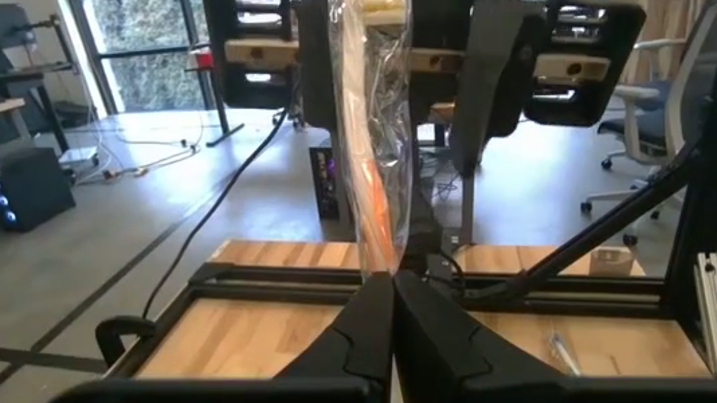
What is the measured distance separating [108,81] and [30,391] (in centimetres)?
429.2

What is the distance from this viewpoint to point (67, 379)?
1719 millimetres

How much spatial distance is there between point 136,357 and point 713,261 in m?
0.764

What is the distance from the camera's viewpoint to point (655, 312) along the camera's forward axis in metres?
0.583

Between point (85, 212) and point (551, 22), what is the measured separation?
377.0 centimetres

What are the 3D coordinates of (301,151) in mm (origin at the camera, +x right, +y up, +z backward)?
(-533, 467, -4067)

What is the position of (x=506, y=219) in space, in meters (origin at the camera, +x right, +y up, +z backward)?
(0.853, -0.105, -2.505)

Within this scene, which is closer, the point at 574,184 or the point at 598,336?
the point at 598,336

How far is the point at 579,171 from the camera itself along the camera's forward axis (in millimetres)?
2989

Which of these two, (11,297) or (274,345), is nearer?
(274,345)

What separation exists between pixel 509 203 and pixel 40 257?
2951mm

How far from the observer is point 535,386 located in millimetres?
41

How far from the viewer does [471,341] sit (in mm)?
68

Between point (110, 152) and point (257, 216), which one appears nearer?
point (257, 216)

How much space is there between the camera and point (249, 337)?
2.072 feet

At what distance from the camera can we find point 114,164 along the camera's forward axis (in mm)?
3997

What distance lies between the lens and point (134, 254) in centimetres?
260.7

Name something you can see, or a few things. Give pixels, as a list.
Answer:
- clear wrapper (372, 126)
